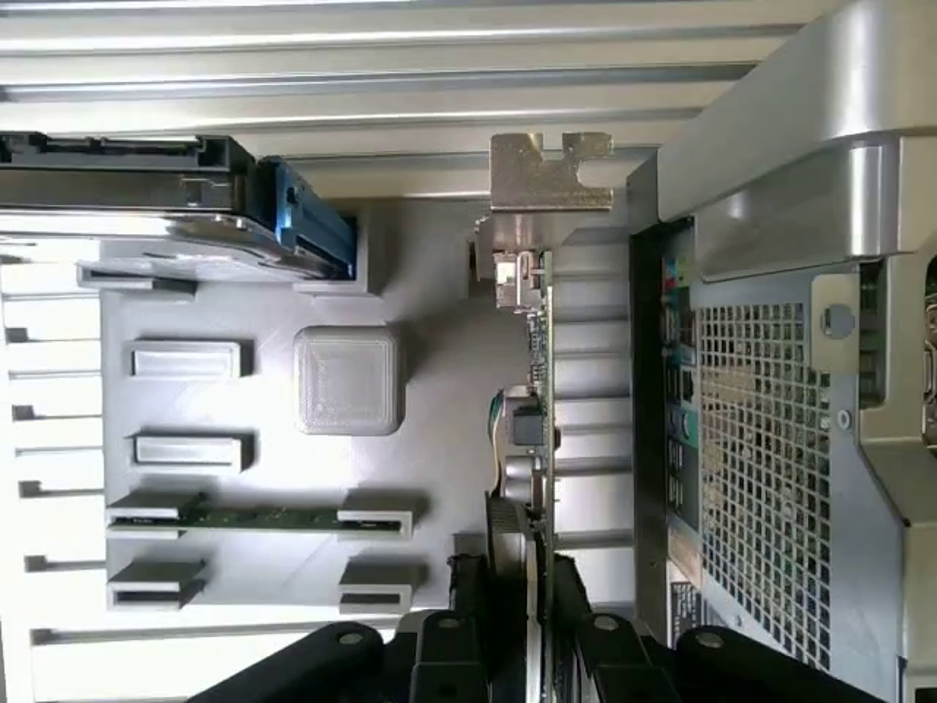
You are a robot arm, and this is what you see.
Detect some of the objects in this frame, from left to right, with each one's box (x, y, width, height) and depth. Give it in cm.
hard drive: [0, 133, 357, 148]; 13.7 cm
silver computer case: [656, 0, 281, 700]; 15.3 cm

